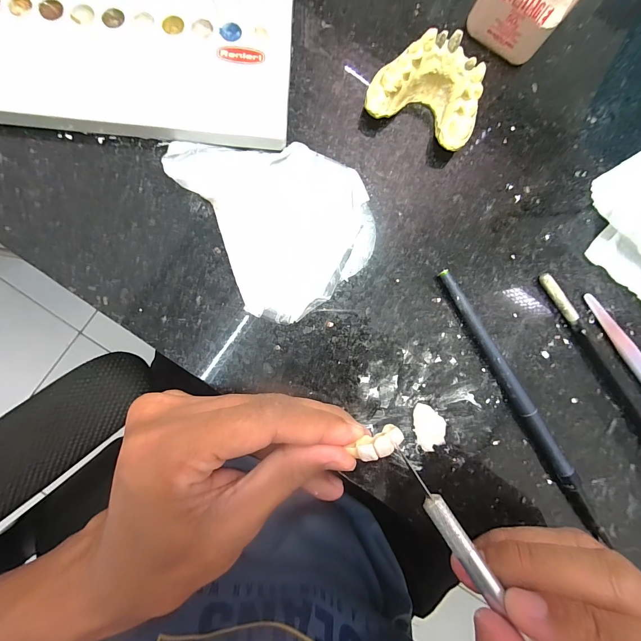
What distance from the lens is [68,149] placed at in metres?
0.155

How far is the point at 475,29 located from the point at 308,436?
0.731ft

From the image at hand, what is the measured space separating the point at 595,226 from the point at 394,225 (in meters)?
0.113

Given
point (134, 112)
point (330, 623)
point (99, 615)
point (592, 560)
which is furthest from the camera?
point (330, 623)

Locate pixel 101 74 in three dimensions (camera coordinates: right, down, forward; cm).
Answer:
(-10.5, -11.8, 15.0)

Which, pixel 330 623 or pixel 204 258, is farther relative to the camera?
pixel 330 623

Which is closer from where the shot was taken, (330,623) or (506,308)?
(506,308)

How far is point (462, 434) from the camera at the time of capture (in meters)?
0.165

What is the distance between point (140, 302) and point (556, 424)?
225 mm

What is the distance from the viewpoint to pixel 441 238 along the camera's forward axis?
0.168 metres

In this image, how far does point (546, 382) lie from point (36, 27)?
12.01 inches

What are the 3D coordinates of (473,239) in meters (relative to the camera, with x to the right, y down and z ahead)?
(0.083, -0.044, 0.170)

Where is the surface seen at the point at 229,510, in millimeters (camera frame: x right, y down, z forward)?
(-37, 77, 128)

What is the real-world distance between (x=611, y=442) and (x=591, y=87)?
19.9cm

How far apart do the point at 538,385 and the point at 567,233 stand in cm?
8.5

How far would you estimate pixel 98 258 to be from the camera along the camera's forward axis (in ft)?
0.504

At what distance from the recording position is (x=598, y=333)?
17.3cm

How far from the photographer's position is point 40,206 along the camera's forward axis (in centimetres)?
15.2

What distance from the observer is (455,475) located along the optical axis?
0.164 m

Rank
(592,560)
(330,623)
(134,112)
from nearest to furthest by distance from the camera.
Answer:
(592,560) < (134,112) < (330,623)

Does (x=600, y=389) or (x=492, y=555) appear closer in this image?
(x=492, y=555)

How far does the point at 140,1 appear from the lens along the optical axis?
150 mm

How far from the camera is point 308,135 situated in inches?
6.48
